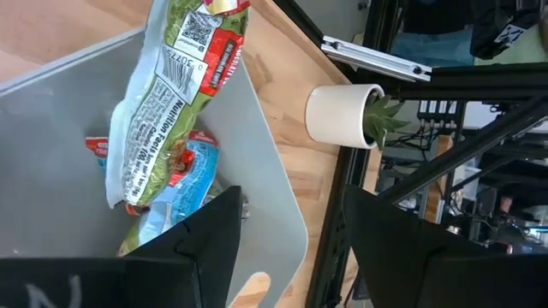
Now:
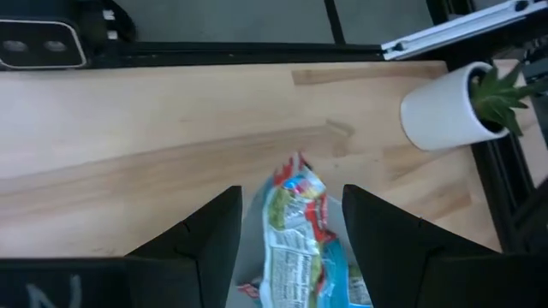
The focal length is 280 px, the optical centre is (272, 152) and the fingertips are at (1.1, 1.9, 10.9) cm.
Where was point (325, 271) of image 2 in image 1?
[193, 165]
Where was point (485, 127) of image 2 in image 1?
[363, 136]
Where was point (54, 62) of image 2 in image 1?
out of view
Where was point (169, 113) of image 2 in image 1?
out of view
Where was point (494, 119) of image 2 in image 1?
[371, 133]
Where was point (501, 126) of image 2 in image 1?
[373, 140]
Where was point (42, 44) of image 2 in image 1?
out of view
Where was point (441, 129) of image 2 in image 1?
[334, 123]
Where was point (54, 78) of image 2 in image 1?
out of view
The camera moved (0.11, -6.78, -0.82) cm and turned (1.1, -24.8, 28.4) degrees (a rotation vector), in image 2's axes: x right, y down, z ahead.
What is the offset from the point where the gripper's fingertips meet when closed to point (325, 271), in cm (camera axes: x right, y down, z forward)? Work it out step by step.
Same point in image 1: (193, 165)
Lens distortion: small
Corrected for the turn = (193, 165) rotated by (-1.1, 24.8, -28.4) degrees = (328, 176)
Disparity in y = 176 - 271 = -95 px
Pixels from centre = 176 - 152 = 24 px
Depth = (focal length * move down - pixels from centre * move ahead) / disparity = (280 * (-6.78) - 24 * (-0.82)) / (-95) = (-1898.4 - (-19.68)) / (-95) = -1878.72 / (-95) = 19.8 cm
Right of the camera = (x - centre x) * depth / focal length = (325 - 272) * 19.8 / 280 = 3.7 cm
Down from the camera = (y - centre y) * depth / focal length = (271 - 152) * 19.8 / 280 = 8.4 cm
From the fingertips = (right, down, depth) - fingertips = (3.7, 8.4, 19.8) - (1.1, 1.9, 10.9) = (2.6, 6.5, 8.9) cm
If I closed now, would that point be between the fingertips? no
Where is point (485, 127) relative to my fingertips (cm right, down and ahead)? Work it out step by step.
Same point in image 1: (363, 136)
Lens distortion: small
Corrected for the turn = (363, 136) rotated by (-1.1, 24.8, -28.4) degrees = (499, 50)
Disparity in y = 50 - 127 = -77 px
Pixels from centre = 50 - 152 = -102 px
Depth = (focal length * move down - pixels from centre * move ahead) / disparity = (280 * (-6.78) - (-102) * (-0.82)) / (-77) = (-1898.4 - 83.64) / (-77) = -1982.04 / (-77) = 25.7 cm
Right of the camera ≈ 19.9 cm
Down from the camera ≈ -2.3 cm
From the fingertips = (right, down, depth) - fingertips = (19.9, -2.3, 25.7) - (1.1, 1.9, 10.9) = (18.8, -4.2, 14.8) cm
If I closed now, would that point be between the fingertips? no
